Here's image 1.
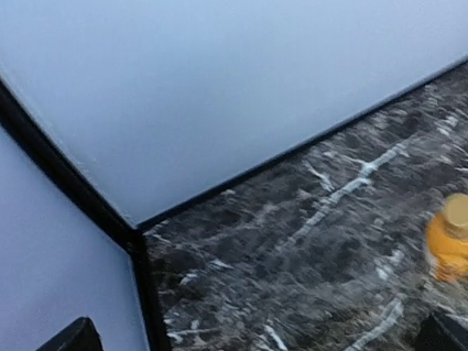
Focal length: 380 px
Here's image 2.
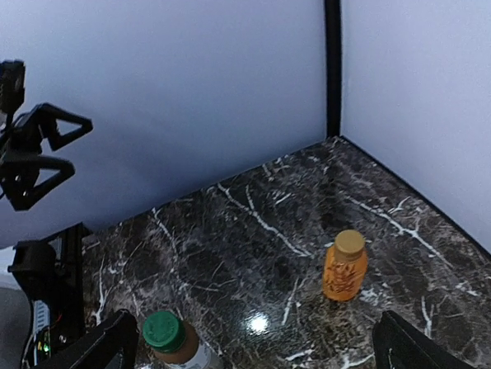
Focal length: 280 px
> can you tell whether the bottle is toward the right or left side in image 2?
right
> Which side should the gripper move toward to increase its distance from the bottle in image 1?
left
